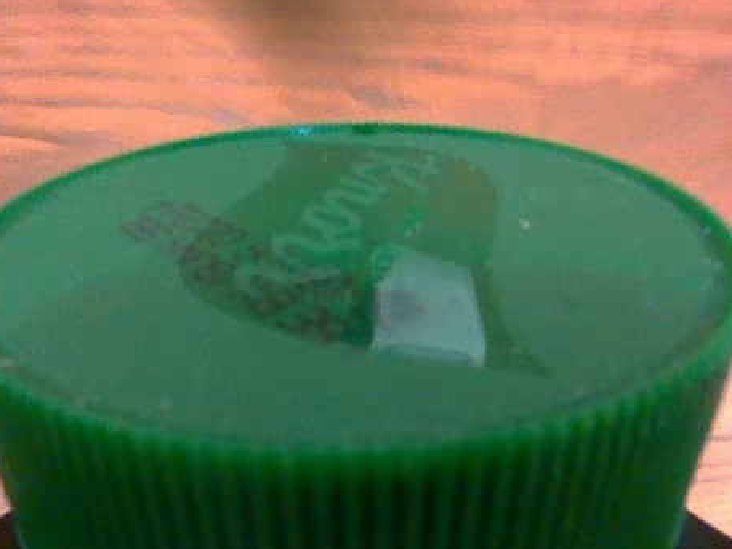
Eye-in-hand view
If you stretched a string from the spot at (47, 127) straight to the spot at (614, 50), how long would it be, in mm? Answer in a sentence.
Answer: In the real scene, the spot at (47, 127) and the spot at (614, 50) are separated by 312 mm, point to point.
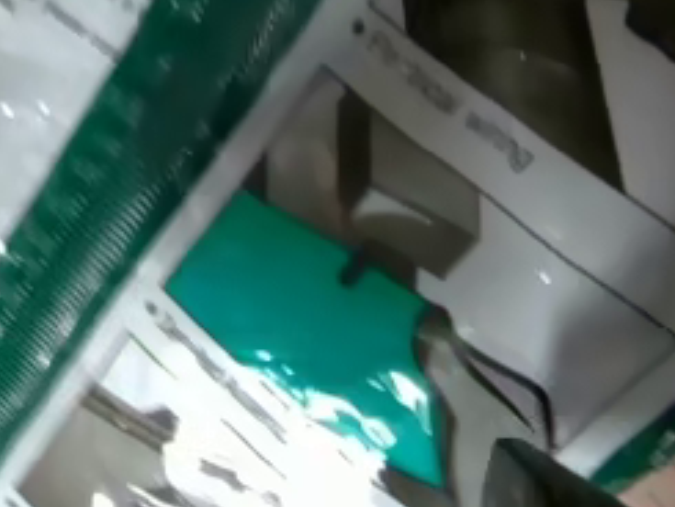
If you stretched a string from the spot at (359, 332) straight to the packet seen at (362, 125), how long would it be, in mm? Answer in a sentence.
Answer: In the real scene, the spot at (359, 332) and the packet seen at (362, 125) are separated by 27 mm, point to point.
